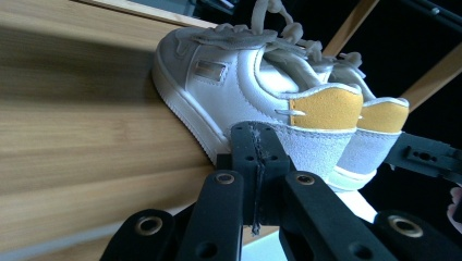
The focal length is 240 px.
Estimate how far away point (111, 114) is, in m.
0.137
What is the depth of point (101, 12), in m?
0.211
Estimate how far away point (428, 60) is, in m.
0.890
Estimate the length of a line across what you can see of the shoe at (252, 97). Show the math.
True span ≈ 12.9 cm
Endpoints: (155, 84), (359, 112)
Span in pixels = √((359 - 155)² + (112 - 84)²) = 206 px
